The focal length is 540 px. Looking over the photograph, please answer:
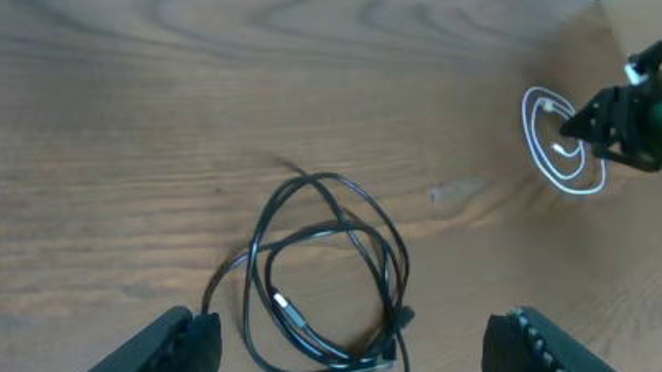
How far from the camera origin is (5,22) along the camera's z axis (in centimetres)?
41.0

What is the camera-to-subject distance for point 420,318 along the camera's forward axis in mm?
512

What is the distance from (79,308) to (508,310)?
1.351ft

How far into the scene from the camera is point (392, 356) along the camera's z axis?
0.48 m

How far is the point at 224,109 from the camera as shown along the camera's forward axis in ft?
1.57

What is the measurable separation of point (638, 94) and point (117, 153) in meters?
0.53

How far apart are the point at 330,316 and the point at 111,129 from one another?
0.24 m

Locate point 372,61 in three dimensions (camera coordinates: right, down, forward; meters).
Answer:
(0.048, -0.140, 0.590)

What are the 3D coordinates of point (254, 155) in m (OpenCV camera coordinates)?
(-0.067, -0.028, 0.480)

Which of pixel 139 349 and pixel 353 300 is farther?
pixel 353 300

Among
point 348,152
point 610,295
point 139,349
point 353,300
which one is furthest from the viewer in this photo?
point 610,295

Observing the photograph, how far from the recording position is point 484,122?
65.1cm

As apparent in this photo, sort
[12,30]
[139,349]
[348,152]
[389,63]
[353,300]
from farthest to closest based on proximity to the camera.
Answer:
[389,63] > [348,152] > [353,300] > [12,30] > [139,349]

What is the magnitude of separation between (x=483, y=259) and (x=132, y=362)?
542 millimetres

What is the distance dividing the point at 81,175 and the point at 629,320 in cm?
64.6

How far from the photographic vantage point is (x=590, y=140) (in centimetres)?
60.8

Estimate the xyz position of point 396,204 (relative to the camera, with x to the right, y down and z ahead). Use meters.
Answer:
(0.066, 0.018, 0.541)

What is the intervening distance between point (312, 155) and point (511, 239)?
0.854 feet

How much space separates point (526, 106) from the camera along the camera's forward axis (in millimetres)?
707

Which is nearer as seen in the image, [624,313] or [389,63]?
[389,63]

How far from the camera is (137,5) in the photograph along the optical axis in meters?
0.47

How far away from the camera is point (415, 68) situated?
62.2 centimetres
